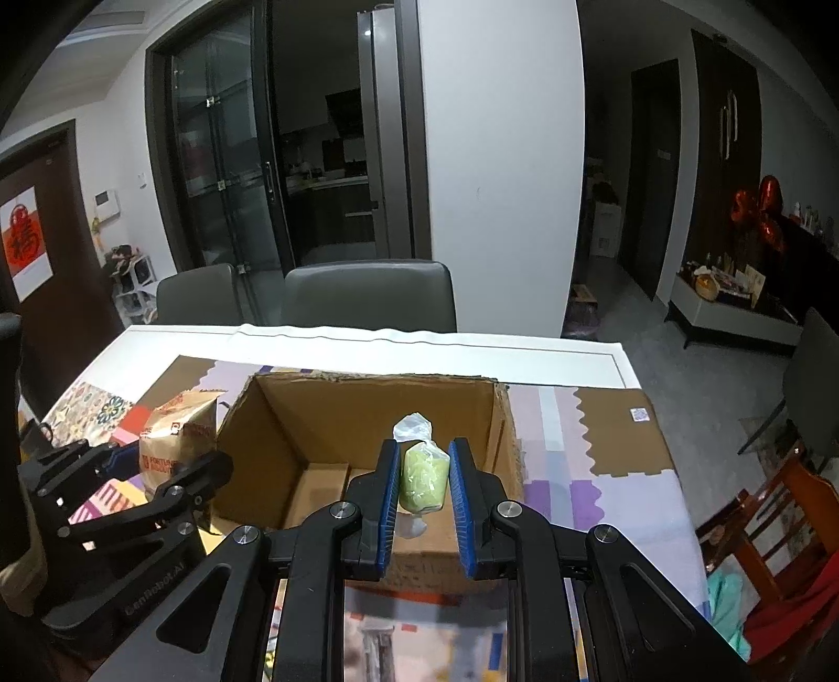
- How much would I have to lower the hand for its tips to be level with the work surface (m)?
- 0.222 m
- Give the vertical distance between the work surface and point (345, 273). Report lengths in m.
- 0.093 m
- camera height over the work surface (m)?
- 0.330 m
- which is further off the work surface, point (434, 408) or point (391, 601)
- point (434, 408)
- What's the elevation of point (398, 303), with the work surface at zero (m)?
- 0.037 m
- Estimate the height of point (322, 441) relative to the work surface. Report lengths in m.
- 0.062 m
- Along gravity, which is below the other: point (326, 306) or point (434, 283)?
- point (326, 306)
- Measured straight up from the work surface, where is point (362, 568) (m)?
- 0.255 m
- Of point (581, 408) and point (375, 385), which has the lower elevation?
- point (581, 408)
